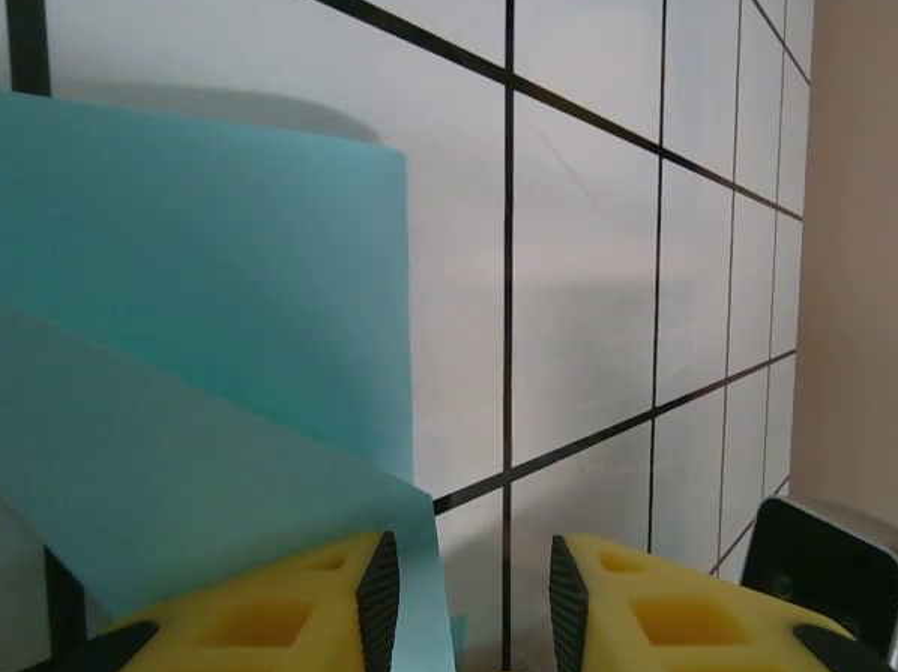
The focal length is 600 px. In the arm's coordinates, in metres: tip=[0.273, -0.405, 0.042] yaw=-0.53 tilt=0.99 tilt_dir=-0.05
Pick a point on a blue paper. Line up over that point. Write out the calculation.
Blue paper: at (230, 254)
Going straight down, the gripper lands at: (421, 543)
Gap right in the image ≈ -0.022 m
Gap up in the image ≈ 0.048 m
Image right, in the arm's axes = (cos(yaw), sin(yaw)) = (cos(-0.53), sin(-0.53)) = (0.863, -0.506)
Image up, in the arm's axes = (-sin(yaw), cos(yaw)) = (0.506, 0.863)
Move = gap right · image right + gap up · image up = -0.022 · (0.863, -0.506) + 0.048 · (0.506, 0.863) = (0.005, 0.053) m
New position = tip + move = (0.273, -0.405) + (0.005, 0.053) = (0.278, -0.352) m
Distance to move = √(0.005² + 0.053²) = 0.053 m
Lined up already (within 0.02 m)? 0.053 ≥ 0.02, so no
